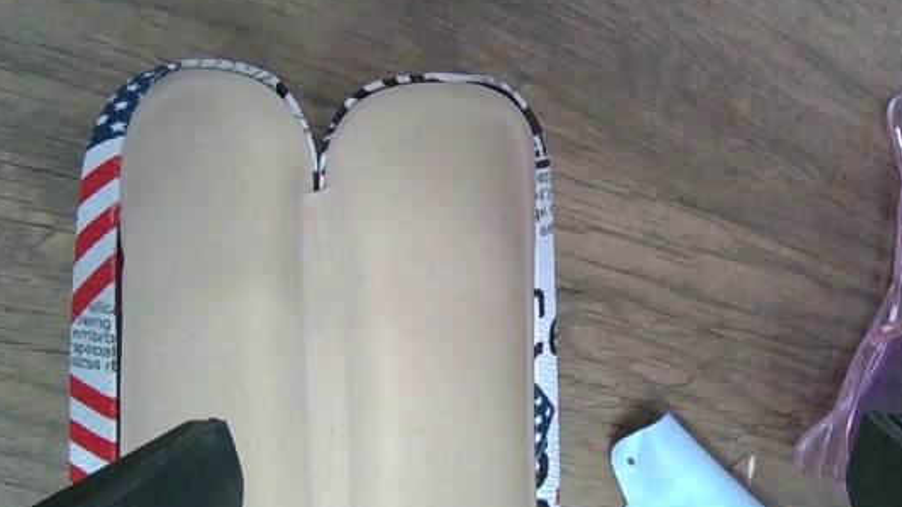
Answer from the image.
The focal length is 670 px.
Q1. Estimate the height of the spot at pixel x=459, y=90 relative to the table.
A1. About 0.035 m

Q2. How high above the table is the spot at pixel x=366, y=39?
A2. About 0.000 m

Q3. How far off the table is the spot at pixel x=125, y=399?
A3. About 0.050 m

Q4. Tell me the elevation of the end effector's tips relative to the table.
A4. About 0.100 m

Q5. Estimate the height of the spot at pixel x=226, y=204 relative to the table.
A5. About 0.019 m

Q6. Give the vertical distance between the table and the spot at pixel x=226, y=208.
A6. About 0.018 m

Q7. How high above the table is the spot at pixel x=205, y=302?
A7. About 0.017 m

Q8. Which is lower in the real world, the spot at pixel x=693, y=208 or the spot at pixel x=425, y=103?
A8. The spot at pixel x=693, y=208

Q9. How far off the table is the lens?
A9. About 0.188 m

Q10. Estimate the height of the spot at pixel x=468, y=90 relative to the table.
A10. About 0.037 m

